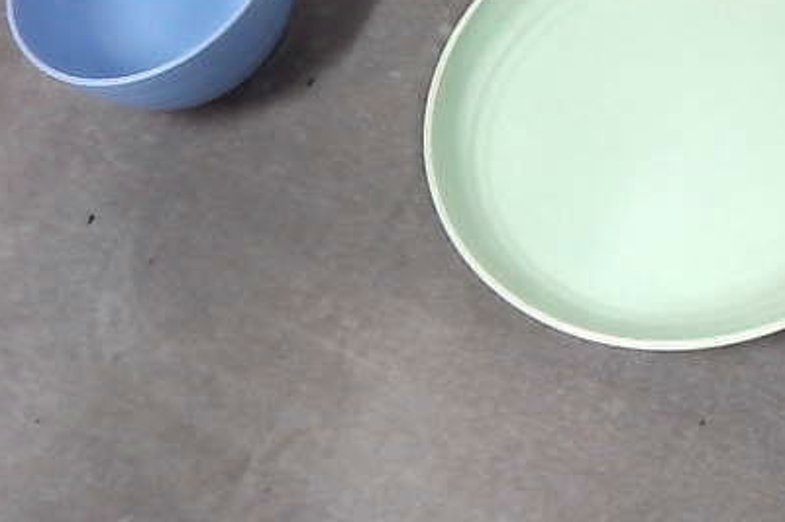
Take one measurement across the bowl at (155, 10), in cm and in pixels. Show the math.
Real size ≈ 12.6 cm
Endpoints: (6, 10), (291, 10)
Size in pixels = 291 - 6 = 285 px
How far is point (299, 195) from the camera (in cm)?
39.9
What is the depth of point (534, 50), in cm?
38.5
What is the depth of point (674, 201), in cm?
35.3
